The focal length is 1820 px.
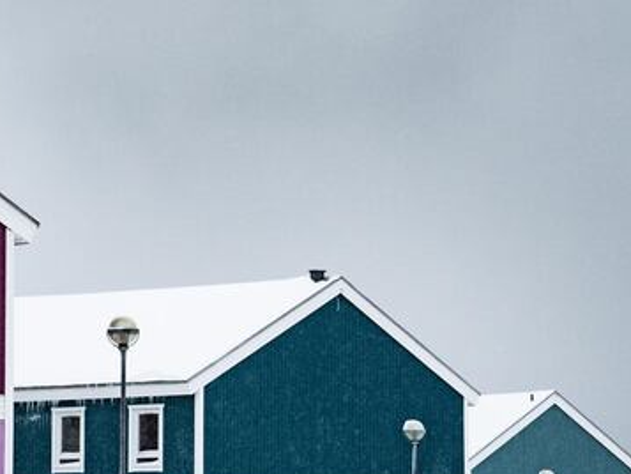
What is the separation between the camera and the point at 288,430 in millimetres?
47669

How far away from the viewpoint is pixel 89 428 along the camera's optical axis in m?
48.2

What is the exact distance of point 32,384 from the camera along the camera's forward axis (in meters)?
49.1

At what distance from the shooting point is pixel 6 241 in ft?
111

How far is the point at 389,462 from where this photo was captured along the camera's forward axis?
164ft

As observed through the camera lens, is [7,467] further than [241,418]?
No

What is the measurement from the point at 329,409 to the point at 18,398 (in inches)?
335

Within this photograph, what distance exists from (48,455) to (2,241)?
1632cm

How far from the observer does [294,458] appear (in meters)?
47.7

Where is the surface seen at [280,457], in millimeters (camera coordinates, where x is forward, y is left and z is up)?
(47398, 918, -5725)

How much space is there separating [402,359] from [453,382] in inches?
80.2

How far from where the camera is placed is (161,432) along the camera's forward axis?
4682 centimetres

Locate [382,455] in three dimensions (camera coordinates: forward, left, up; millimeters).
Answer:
(49901, -1831, -5960)

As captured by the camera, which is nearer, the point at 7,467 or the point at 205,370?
the point at 7,467

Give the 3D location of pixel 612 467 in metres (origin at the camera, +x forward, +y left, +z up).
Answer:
(68.65, -11.06, -8.61)

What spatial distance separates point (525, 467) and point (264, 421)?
2056 cm

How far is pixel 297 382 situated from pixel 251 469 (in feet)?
9.37

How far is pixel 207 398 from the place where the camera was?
151ft

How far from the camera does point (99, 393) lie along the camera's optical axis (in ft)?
157

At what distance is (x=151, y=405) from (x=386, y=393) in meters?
6.92

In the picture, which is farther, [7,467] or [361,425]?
[361,425]
